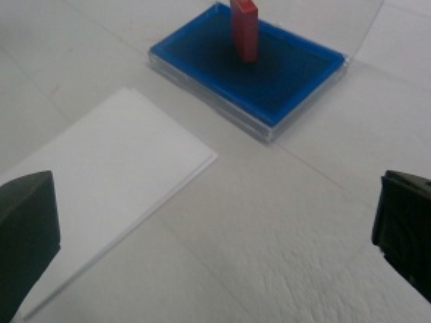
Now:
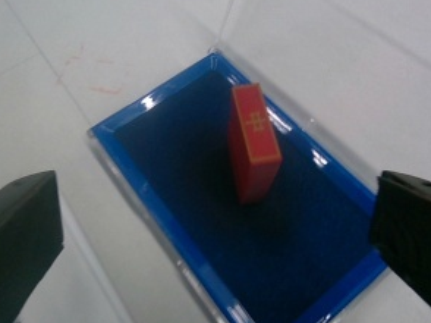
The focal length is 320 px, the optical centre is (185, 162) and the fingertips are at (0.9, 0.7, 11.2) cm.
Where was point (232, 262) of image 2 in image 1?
[248, 90]
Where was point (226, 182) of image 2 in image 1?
[235, 57]
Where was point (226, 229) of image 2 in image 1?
[240, 77]
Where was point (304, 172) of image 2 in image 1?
[277, 45]
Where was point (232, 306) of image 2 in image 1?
[254, 108]
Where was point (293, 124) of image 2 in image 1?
[268, 25]
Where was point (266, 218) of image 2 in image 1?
[260, 67]
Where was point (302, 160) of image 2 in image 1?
[275, 40]
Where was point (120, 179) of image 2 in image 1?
[173, 70]
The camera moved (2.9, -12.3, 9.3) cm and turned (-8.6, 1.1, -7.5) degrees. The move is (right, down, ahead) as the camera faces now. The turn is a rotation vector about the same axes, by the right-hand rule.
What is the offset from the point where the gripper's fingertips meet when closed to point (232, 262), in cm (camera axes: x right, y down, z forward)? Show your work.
Match in image 1: (248, 90)
Lens distortion: small
Corrected for the turn = (248, 90) rotated by (8.6, -1.1, 7.5) degrees = (257, 47)
Parallax in y = 47 - 262 = -215 px
Pixels from centre = 47 - 162 = -115 px
Depth = (focal length · move down - pixels from centre · move ahead) / parallax = (320 · (-12.3) - (-115) · 9.3) / (-215) = (-3936 - (-1069.5)) / (-215) = -2866.5 / (-215) = 13.3 cm
Right of the camera = (x - centre x) · depth / focal length = (232 - 185) · 13.3 / 320 = 2.0 cm
Down from the camera = (y - centre y) · depth / focal length = (262 - 162) · 13.3 / 320 = 4.2 cm
Offset = (right, down, depth) - fingertips = (2.0, 4.2, 13.3) - (0.9, 0.7, 11.2) = (1.1, 3.5, 2.1) cm
Between the fingers? no
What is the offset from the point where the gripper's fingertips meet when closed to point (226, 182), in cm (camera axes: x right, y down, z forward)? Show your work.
Match in image 1: (235, 57)
Lens distortion: small
Corrected for the turn = (235, 57) rotated by (8.6, -1.1, 7.5) degrees = (249, 9)
Parallax in y = 9 - 182 = -173 px
Pixels from centre = 9 - 162 = -153 px
Depth = (focal length · move down - pixels from centre · move ahead) / parallax = (320 · (-12.3) - (-153) · 9.3) / (-173) = (-3936 - (-1422.9)) / (-173) = -2513.1 / (-173) = 14.5 cm
Right of the camera = (x - centre x) · depth / focal length = (226 - 185) · 14.5 / 320 = 1.9 cm
Down from the camera = (y - centre y) · depth / focal length = (182 - 162) · 14.5 / 320 = 0.9 cm
Offset = (right, down, depth) - fingertips = (1.9, 0.9, 14.5) - (0.9, 0.7, 11.2) = (1.0, 0.2, 3.3) cm
Between the fingers? no
